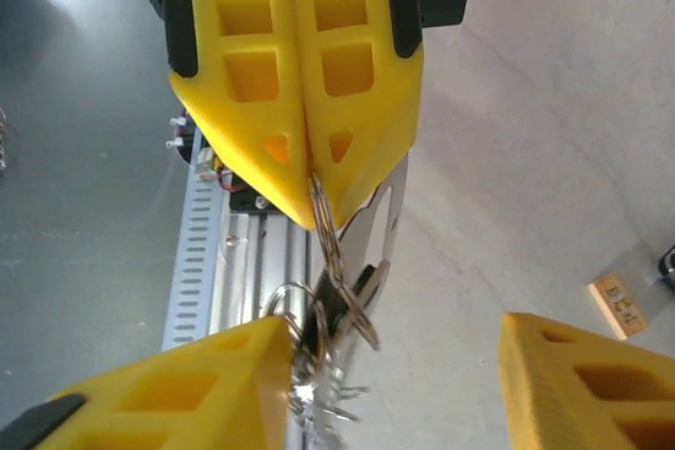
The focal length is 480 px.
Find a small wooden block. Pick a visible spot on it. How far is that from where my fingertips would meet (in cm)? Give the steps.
Where the fingertips would meet: pixel (394, 342), depth: about 9.3 cm
Small wooden block: pixel (610, 294), depth: about 48.4 cm
Forward = object depth - fingertip depth = 48.4 - 9.3 = 39.1 cm
Right of the fingertips: about 22.5 cm
Down from the fingertips: about 10.0 cm
Straight-line distance = sqrt(forward^2 + right^2 + down^2) = sqrt(39.1^2 + 22.5^2 + 10.0^2) = 46.2 cm
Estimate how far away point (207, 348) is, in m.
0.077
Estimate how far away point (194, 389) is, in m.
0.073
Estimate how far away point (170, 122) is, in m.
0.547
